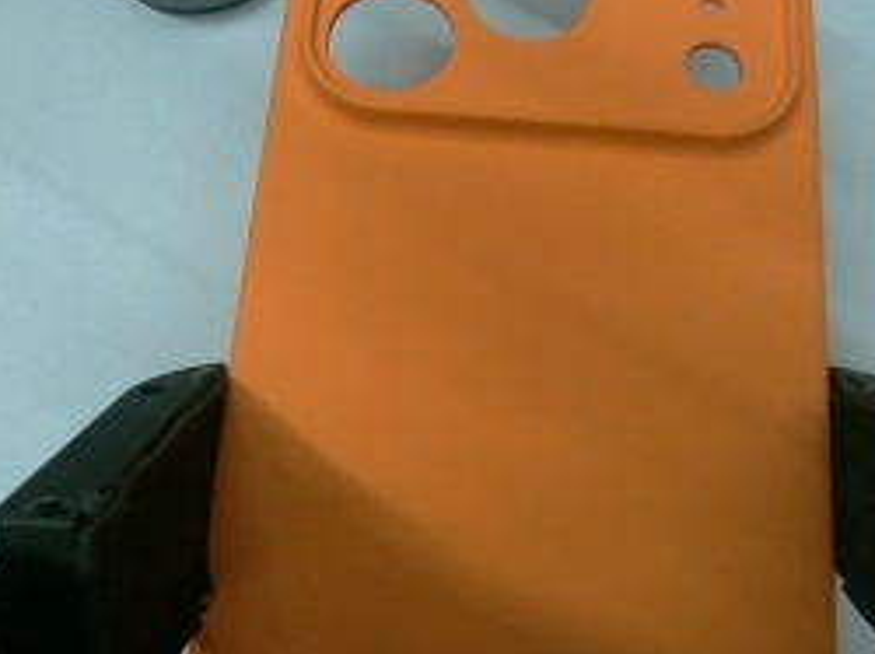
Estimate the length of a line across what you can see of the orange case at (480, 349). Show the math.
Real span ≈ 6.4 cm
Edges: (236, 349), (824, 349)
Apparent span = 824 - 236 = 588 px
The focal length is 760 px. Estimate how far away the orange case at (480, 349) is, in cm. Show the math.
Distance = focal length * real span / apparent span = 760 * 6.4 / 588 = 8.3 cm
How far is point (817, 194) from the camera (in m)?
0.085
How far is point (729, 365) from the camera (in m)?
0.081
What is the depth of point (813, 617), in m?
0.076
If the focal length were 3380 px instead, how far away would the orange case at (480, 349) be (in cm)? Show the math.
Distance = focal length * real span / apparent span = 3380 * 6.4 / 588 = 36.8 cm
